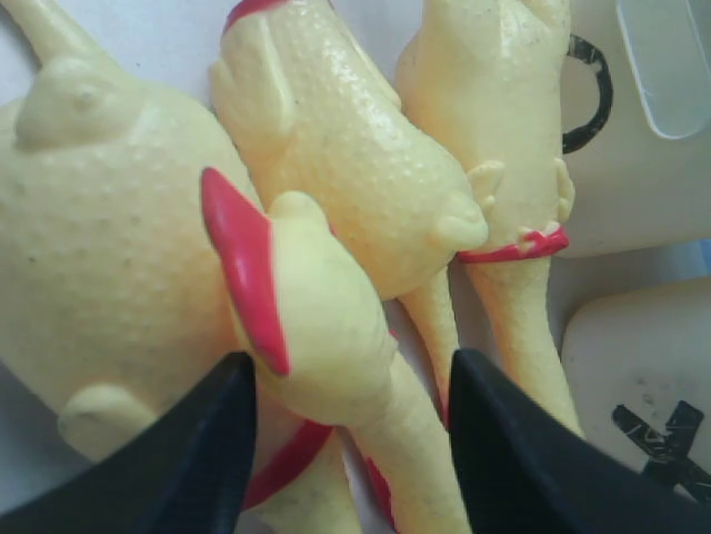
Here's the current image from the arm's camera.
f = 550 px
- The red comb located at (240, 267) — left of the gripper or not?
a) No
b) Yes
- b
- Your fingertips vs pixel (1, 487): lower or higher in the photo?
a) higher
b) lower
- a
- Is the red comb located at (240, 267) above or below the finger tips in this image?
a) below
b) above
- b
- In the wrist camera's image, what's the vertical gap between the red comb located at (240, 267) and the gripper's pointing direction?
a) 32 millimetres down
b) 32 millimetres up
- b
